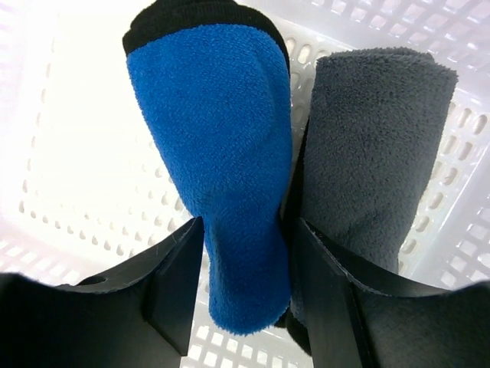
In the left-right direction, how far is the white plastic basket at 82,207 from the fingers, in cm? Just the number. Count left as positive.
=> 11.1
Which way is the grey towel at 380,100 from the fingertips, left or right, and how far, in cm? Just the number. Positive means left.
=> -5.5
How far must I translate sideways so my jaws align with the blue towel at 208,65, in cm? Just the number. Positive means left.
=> 1.7
